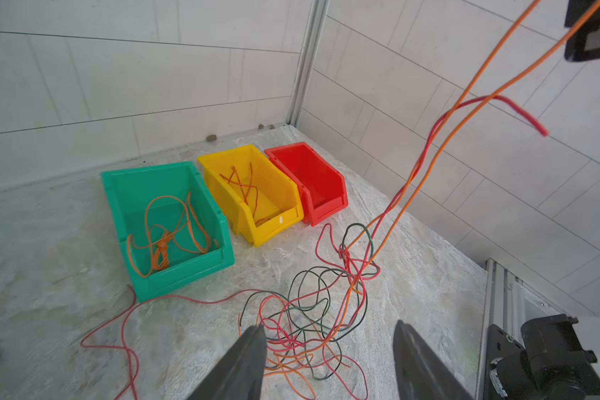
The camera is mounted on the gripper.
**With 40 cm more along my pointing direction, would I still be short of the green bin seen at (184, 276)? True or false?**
False.

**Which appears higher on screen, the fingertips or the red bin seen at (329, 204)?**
The red bin seen at (329, 204).

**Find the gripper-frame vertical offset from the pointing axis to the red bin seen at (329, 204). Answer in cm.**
Down 15 cm.

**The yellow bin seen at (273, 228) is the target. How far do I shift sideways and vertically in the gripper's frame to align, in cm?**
Left 10 cm and down 15 cm.

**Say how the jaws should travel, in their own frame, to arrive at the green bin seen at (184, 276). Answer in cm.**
Left 20 cm, down 14 cm and forward 18 cm.

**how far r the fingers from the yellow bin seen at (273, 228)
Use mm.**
337 mm.

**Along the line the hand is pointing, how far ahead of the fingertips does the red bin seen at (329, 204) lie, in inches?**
15 in.

